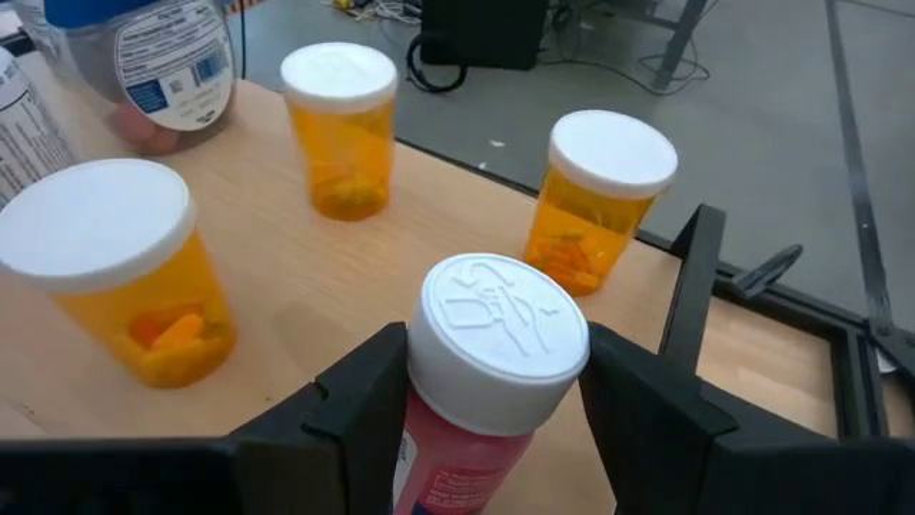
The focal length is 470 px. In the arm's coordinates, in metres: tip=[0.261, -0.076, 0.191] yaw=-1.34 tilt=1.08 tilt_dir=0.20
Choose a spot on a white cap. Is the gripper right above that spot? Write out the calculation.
White cap: pixel (501, 322)
Where the gripper would land: (498, 339)
Error right in the image ≈ -0.001 m
Error up in the image ≈ -0.005 m, after correcting for the viewing angle (in raw pixels, the point is above the landing spot)
Image right, in the arm's axes = (cos(yaw), sin(yaw)) = (cos(-1.34), sin(-1.34)) = (0.229, -0.973)
Image up, in the arm's axes = (-sin(yaw), cos(yaw)) = (0.973, 0.229)
Move = error right × image right + error up × image up = -0.001 × (0.229, -0.973) + (-0.005) × (0.973, 0.229) = (-0.005, 0.000) m
New position = tip + move = (0.261, -0.076) + (-0.005, 0.000) = (0.256, -0.076) m
Length of the move = √((-0.005)² + 0.000²) = 0.005 m
Lined up (within 0.02 m)? 0.005 < 0.02, so yes
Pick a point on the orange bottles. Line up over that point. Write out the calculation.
Orange bottles: pixel (601, 178)
Where the gripper would land: (498, 339)
Error right in the image ≈ 0.040 m
Error up in the image ≈ 0.067 m
Image right, in the arm's axes = (cos(yaw), sin(yaw)) = (cos(-1.34), sin(-1.34)) = (0.229, -0.973)
Image up, in the arm's axes = (-sin(yaw), cos(yaw)) = (0.973, 0.229)
Move = error right × image right + error up × image up = 0.040 × (0.229, -0.973) + 0.067 × (0.973, 0.229) = (0.074, -0.024) m
New position = tip + move = (0.261, -0.076) + (0.074, -0.024) = (0.335, -0.100) m
Length of the move = √(0.074² + (-0.024)²) = 0.078 m
Lined up before the move (within 0.02 m)? 0.078 ≥ 0.02, so no
